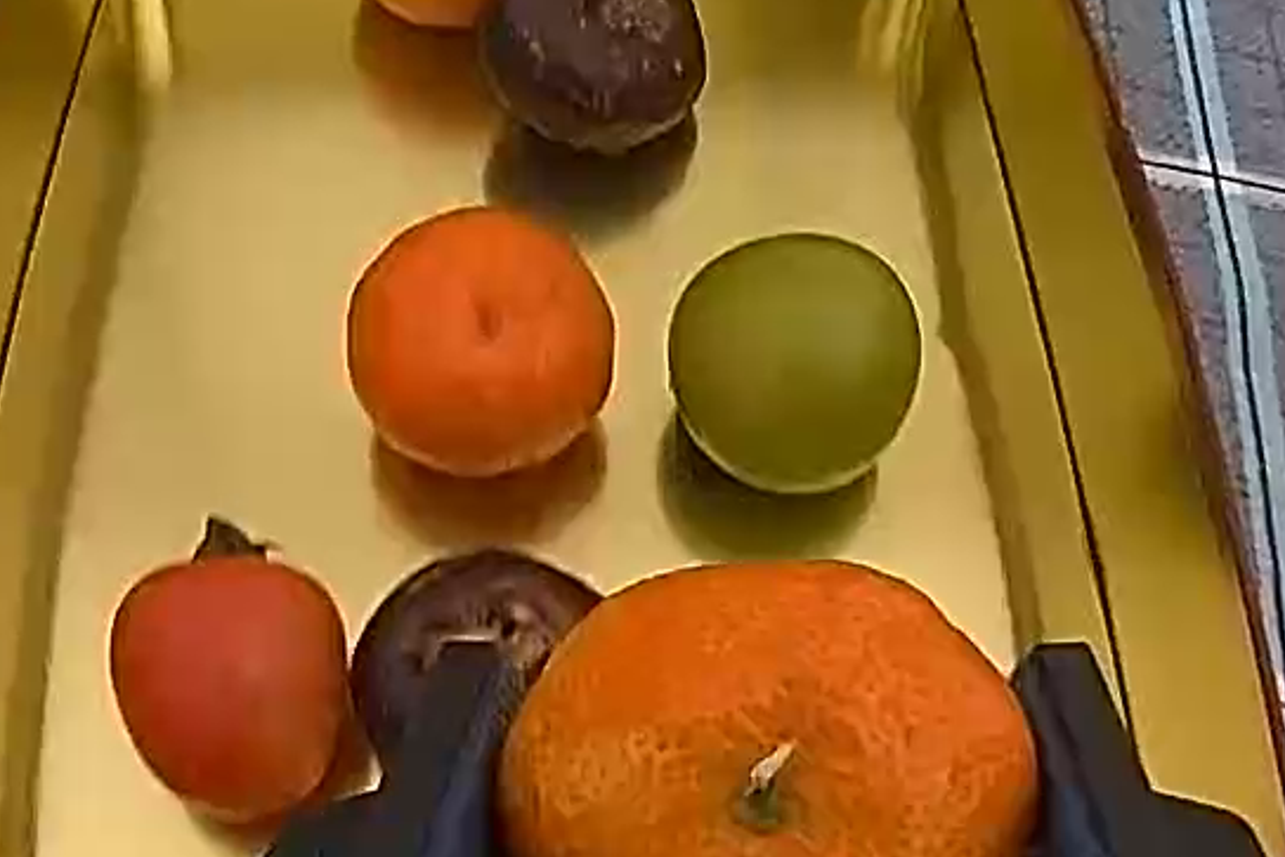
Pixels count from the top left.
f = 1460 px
### Which direction in the image, down or up, should the red fruit at [227, 681] be moved toward the smaller mandarin at [475, 341]?
Up.

### Taking the smaller mandarin at [475, 341] as the fixed target, in which direction, right or left, must the large orange mandarin at [771, 815] travel within the frame?
Left.

### In terms of distance from the camera, is the large orange mandarin at [771, 815] closer or farther than the red fruit at [227, 681]?
Closer.

### For a robot that picked up the red fruit at [227, 681], which way would it carry it to reach the smaller mandarin at [475, 341], left or right in the frame?
Right.

